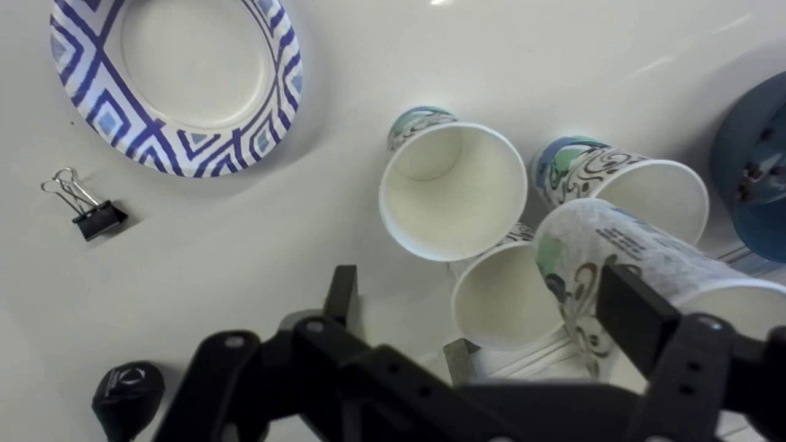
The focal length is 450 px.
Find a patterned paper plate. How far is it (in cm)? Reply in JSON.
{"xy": [181, 68], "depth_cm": 31.8}
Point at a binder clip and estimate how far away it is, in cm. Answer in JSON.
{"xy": [102, 217], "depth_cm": 35.2}
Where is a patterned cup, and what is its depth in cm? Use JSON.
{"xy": [506, 314], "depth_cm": 34.8}
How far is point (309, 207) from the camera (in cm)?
37.6
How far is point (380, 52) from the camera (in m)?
0.328
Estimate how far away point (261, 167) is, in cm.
35.7
